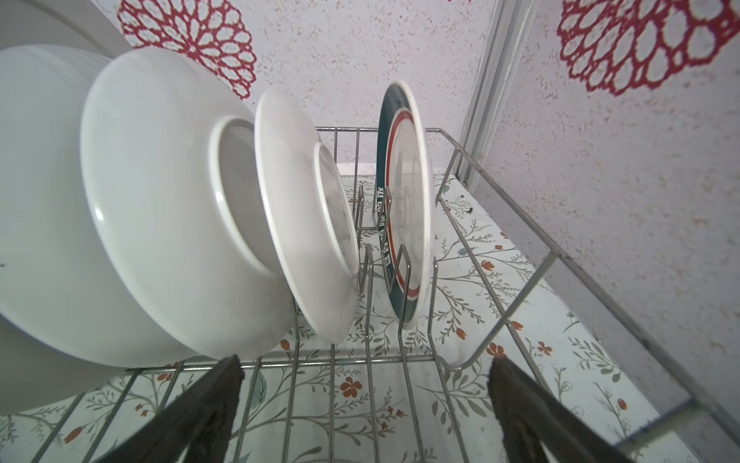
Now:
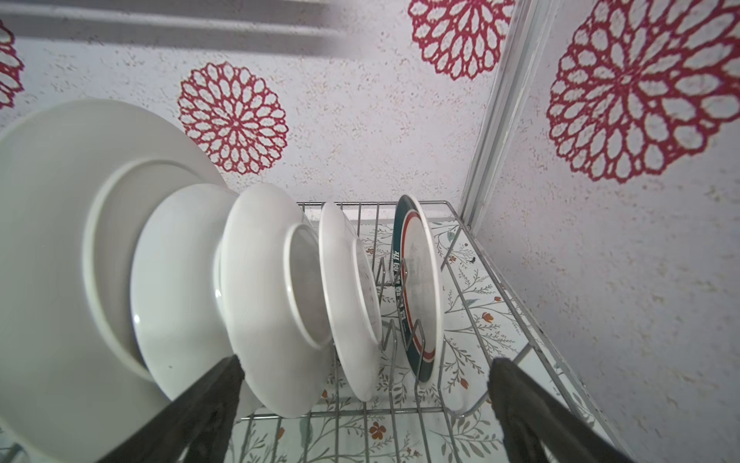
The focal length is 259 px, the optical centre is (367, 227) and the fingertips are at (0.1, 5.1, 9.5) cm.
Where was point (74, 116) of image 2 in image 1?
out of view
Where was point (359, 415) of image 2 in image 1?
[328, 369]
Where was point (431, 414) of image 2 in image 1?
[420, 365]
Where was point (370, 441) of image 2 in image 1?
[341, 399]
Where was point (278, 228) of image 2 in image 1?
[201, 117]
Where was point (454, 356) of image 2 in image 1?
[448, 304]
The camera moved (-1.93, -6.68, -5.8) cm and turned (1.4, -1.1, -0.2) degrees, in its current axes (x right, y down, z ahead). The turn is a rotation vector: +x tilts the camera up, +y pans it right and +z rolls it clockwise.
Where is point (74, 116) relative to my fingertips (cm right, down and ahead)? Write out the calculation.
Match in image 1: out of view, so can't triangulate
Depth ≈ 15.6 cm
Right of the camera ≈ -17.7 cm
Down from the camera ≈ -6.2 cm
Offset = (right, down, depth) - fingertips = (-17.7, -6.2, 15.6) - (0.1, 5.1, 9.5) = (-17.8, -11.3, 6.1) cm
Is that point where the fingertips would close? no
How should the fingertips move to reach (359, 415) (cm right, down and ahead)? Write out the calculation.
Match in image 1: (328, 369)
Lens distortion: small, but non-square pixels can throw off triangulation
Depth ≈ 26.2 cm
Right of the camera ≈ -0.7 cm
Down from the camera ≈ 17.8 cm
Offset = (right, down, depth) - fingertips = (-0.7, 17.8, 26.2) - (0.1, 5.1, 9.5) = (-0.8, 12.7, 16.7) cm
Is that point where the fingertips would close? no
